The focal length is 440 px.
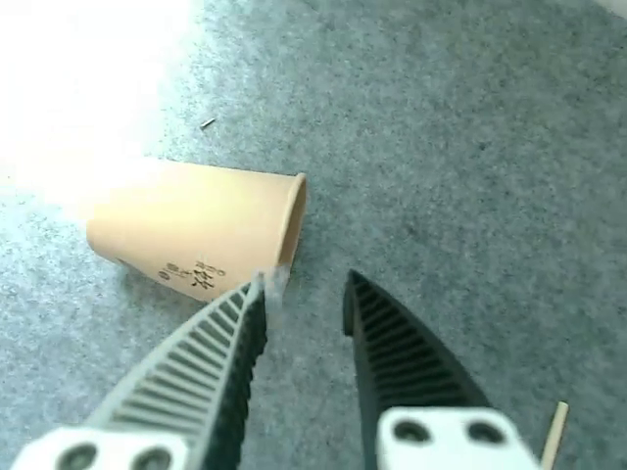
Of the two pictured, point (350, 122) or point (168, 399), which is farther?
point (350, 122)

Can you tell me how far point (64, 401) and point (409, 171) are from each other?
236 mm

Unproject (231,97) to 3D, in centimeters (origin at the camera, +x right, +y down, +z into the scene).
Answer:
(-4.5, -8.3, 27.3)

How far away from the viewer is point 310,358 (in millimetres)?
255

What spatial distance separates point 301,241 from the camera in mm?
265

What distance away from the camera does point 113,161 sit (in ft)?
0.871

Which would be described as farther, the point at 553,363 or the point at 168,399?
the point at 553,363

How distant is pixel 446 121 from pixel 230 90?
0.454ft

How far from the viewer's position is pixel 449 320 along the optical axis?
0.270m

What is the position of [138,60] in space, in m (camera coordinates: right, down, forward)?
(-0.103, -0.107, 0.277)

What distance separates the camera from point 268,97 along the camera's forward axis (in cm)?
27.6

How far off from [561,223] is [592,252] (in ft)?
0.088

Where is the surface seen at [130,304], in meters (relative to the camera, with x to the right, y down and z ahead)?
(-0.097, 0.039, 0.248)

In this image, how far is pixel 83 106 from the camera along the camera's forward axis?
269mm

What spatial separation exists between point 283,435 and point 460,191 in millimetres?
181

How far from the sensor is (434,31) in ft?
0.972

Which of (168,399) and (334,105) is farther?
(334,105)

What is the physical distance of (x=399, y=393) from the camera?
0.091 m

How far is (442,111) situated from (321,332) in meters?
0.161

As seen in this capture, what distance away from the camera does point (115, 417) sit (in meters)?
0.083

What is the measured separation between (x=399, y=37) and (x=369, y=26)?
0.067ft
